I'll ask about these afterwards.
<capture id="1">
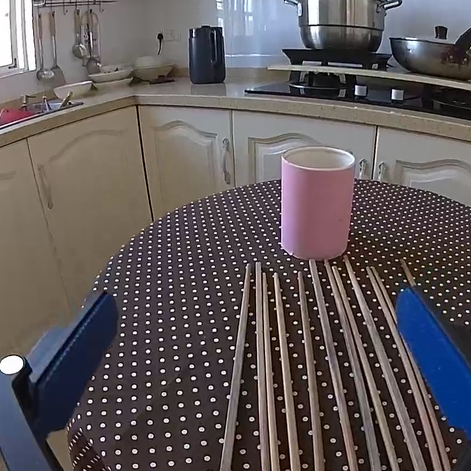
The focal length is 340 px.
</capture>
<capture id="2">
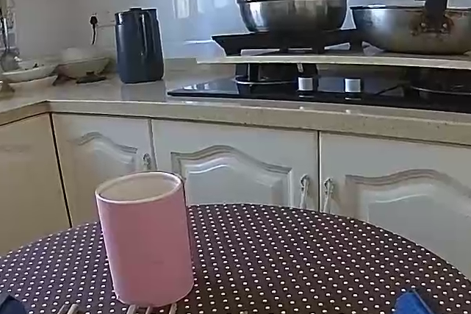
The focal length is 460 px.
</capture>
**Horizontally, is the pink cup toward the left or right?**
left

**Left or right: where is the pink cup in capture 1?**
right

